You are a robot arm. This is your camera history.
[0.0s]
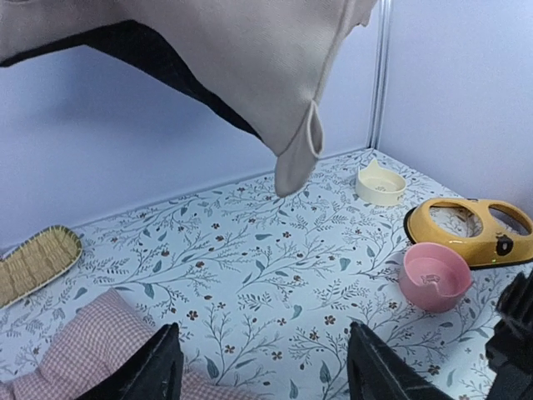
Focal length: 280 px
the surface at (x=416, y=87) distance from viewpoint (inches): 28.7
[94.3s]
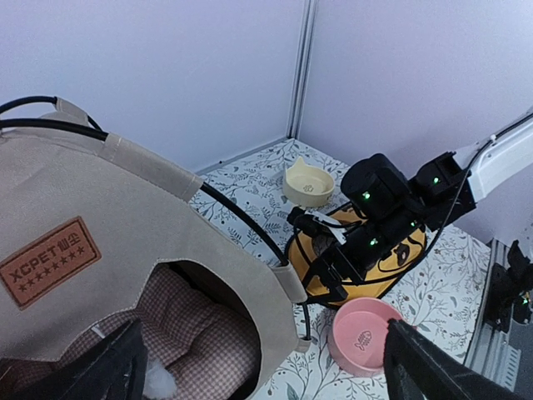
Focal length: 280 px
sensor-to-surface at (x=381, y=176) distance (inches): 12.5
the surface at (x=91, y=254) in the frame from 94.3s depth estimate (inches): 5.9
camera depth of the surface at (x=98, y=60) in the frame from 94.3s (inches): 16.3
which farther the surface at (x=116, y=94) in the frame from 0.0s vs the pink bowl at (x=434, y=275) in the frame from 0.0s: surface at (x=116, y=94) in the frame from 0.0s
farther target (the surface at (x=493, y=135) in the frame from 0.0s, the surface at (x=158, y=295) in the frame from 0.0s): surface at (x=493, y=135) in the frame from 0.0s
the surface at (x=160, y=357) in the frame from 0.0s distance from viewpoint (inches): 2.8
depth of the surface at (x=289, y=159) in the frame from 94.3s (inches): 31.9
